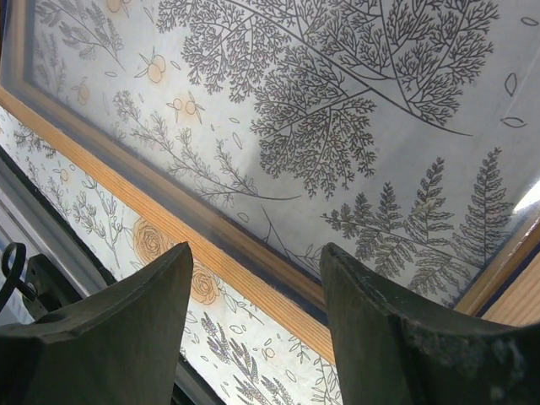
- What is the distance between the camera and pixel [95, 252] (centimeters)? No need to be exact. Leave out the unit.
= 27
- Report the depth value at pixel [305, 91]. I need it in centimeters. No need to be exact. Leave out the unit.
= 16
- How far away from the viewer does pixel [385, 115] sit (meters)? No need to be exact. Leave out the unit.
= 0.14
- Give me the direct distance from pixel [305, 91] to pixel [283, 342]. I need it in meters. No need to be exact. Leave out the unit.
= 0.13
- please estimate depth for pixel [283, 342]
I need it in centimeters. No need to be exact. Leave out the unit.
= 20
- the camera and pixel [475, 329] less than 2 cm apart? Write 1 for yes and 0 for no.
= 0
